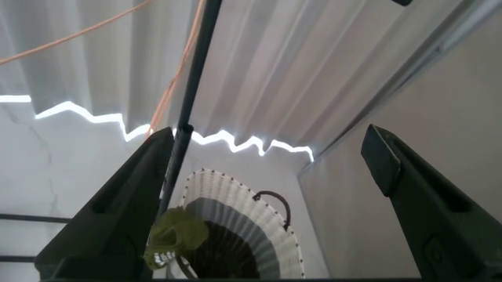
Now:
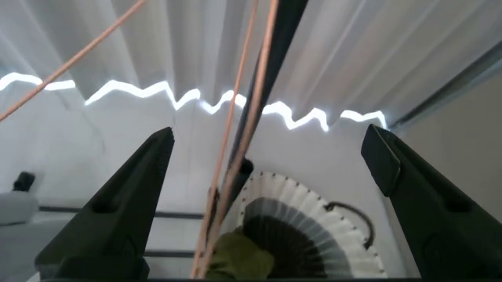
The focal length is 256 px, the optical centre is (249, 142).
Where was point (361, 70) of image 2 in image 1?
[288, 104]
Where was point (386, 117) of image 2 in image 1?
[312, 150]
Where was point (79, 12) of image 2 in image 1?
[50, 35]
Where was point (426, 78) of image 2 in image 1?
[337, 115]
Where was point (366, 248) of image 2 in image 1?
[286, 229]
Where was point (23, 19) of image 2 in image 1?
out of view
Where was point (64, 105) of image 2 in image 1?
[11, 118]
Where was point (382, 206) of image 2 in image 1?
[311, 221]
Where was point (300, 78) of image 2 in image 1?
[240, 109]
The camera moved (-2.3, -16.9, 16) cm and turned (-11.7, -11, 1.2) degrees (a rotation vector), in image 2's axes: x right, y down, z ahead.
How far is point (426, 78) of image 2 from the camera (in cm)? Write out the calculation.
Same point in image 1: (337, 115)
Lens distortion: small
Corrected for the turn = (337, 115) rotated by (11.7, 11, -1.2) degrees = (401, 52)
Shift in y = 52 - 78 = -26 px
Pixels from centre = 52 - 142 = -90 px
Depth = (focal length · move down - pixels from centre · move ahead) / shift = (256 · (-16.9) - (-90) · 16) / (-26) = (-4326.4 - (-1440)) / (-26) = -2886.4 / (-26) = 111.0 cm
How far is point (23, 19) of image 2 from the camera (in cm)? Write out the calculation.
Same point in image 1: out of view, so can't triangulate
Depth ≈ 87.4 cm
